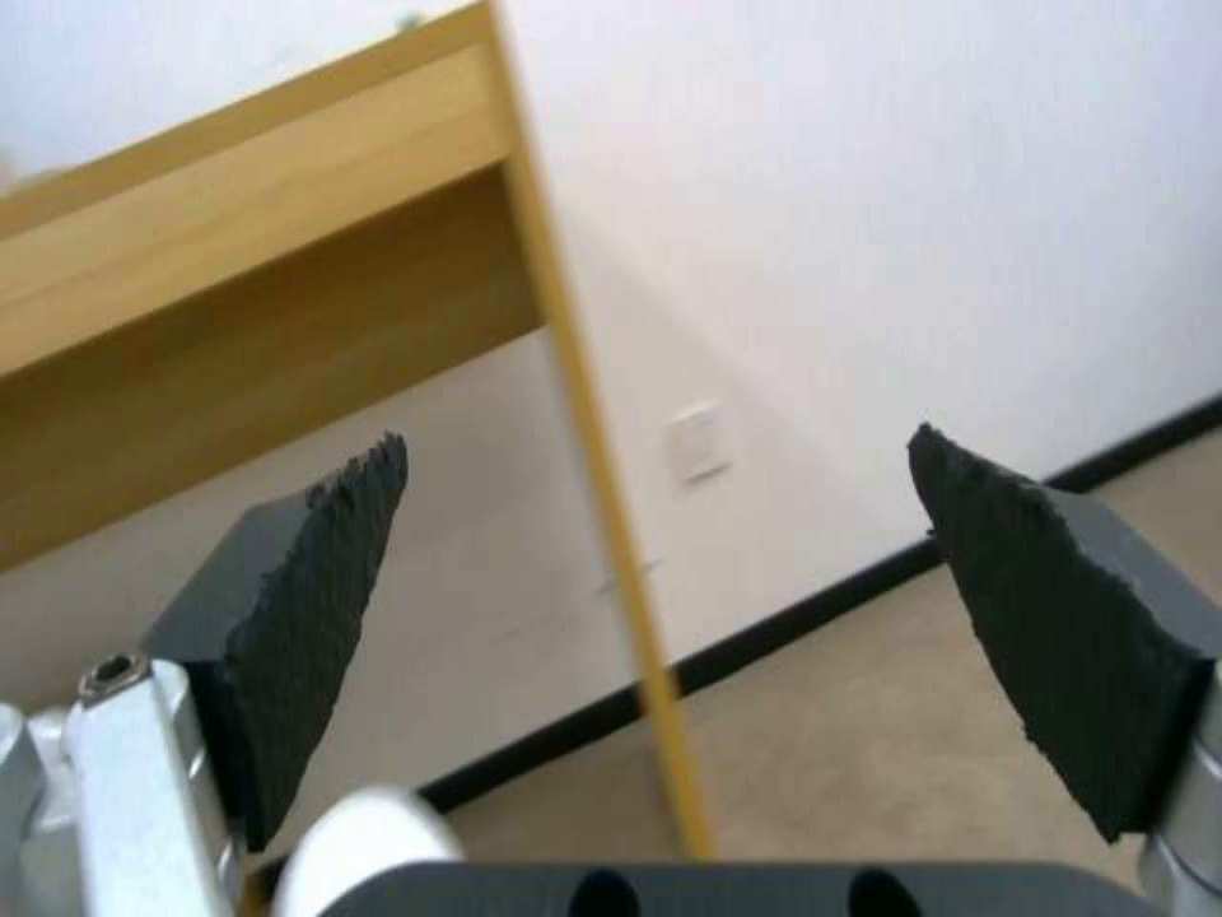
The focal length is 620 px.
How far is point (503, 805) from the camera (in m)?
1.108
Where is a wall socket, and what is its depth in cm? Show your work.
Pixel: (698, 450)
Edge pixels: (667, 449), (726, 436)
Apparent span = √((726 - 667)² + (449 - 436)²) = 60 px
Actual span ≈ 11.0 cm
Depth = focal length × actual span / apparent span = 620 × 11.0 / 60 = 113.7 cm
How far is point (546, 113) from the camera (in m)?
1.033
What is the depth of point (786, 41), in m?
1.059
